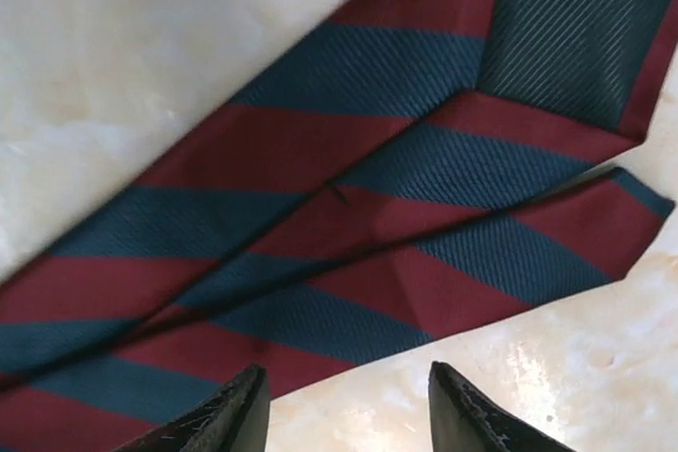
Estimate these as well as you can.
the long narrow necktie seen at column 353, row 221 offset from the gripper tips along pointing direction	3 cm.
